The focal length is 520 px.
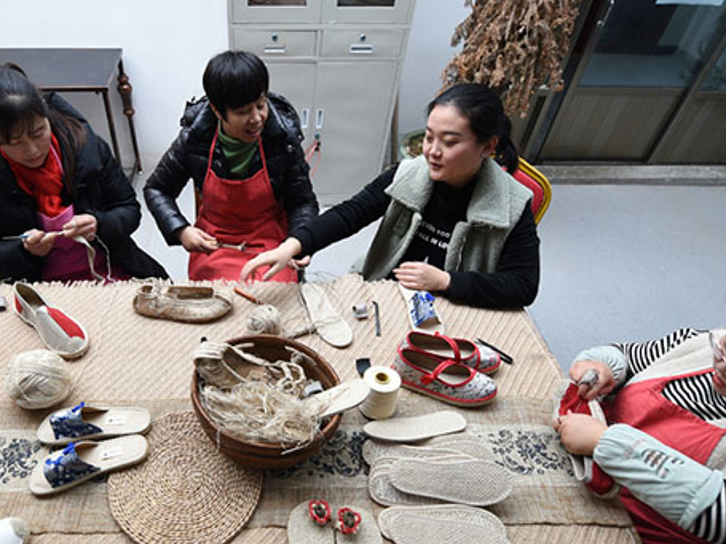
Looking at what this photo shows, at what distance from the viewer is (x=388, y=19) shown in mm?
3057

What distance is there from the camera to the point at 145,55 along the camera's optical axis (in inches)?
129

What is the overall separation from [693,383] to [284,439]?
92 centimetres

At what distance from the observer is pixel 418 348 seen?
1.36 metres

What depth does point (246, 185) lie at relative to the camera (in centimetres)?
192

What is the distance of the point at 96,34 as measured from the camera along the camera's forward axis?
3128mm

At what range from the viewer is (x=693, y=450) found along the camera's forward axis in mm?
1182

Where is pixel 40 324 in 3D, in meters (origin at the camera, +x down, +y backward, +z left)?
(0.13, -1.20, 0.83)

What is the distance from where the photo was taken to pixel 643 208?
13.5ft

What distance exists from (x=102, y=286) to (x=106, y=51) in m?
2.37

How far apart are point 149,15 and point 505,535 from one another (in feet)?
11.0

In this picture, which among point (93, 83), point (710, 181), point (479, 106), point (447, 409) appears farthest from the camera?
point (710, 181)

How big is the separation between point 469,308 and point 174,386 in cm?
87

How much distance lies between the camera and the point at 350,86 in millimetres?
3279

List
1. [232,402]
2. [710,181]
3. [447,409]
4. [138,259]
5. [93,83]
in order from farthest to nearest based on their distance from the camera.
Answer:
[710,181] → [93,83] → [138,259] → [447,409] → [232,402]

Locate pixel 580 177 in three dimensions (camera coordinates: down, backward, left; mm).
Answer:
(-660, -4327, -1527)

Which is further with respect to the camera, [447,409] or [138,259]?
[138,259]

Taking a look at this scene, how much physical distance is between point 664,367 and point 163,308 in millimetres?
1250

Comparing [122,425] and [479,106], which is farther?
[479,106]

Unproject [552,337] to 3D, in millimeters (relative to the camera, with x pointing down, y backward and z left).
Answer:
(358, -2920, -941)

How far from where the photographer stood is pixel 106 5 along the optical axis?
3.05m

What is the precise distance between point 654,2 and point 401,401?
3.69m

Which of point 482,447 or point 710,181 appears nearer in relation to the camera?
point 482,447
